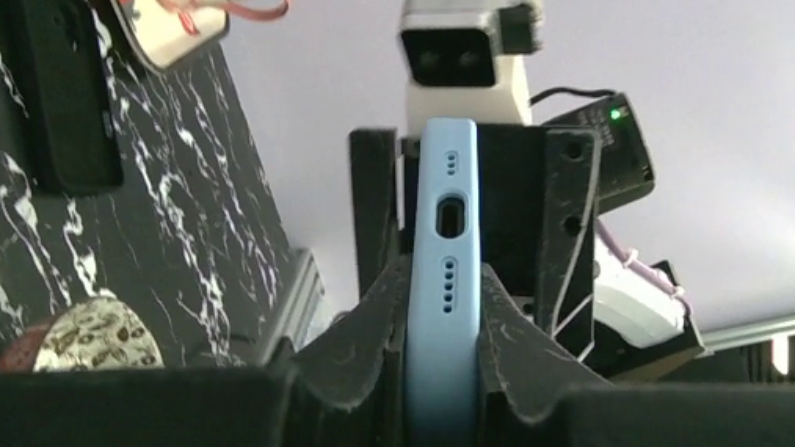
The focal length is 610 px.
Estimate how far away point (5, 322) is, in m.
0.339
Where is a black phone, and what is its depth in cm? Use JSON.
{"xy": [55, 63], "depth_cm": 42.3}
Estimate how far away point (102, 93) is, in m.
0.467
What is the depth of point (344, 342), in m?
0.091
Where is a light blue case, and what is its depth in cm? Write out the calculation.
Position in the image: (442, 319)
Endpoints: (407, 341), (476, 342)
Size in pixels = sqrt((476 - 407)^2 + (342 - 341)^2) = 69 px
Physical size: about 1.1 cm
Depth = focal length * physical size / size in pixels = 610 * 1.1 / 69 = 9.7 cm
